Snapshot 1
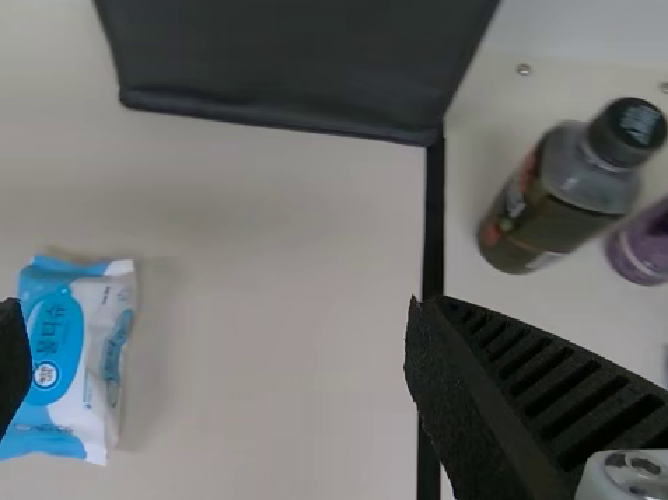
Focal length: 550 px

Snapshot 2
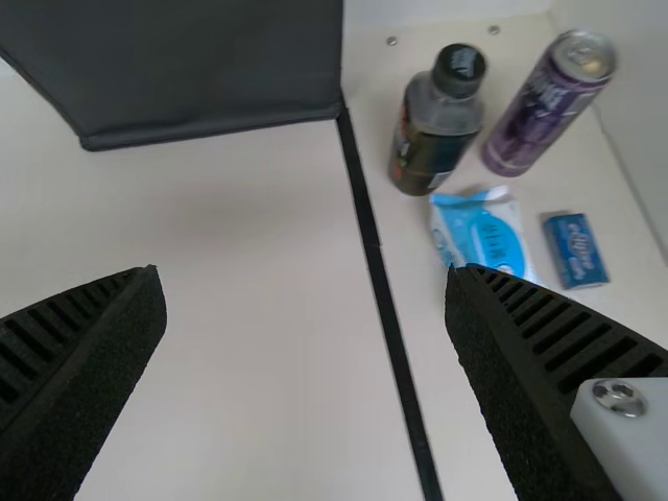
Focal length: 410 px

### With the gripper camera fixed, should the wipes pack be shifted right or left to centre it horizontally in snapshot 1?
right

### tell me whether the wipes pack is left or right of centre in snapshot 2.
right

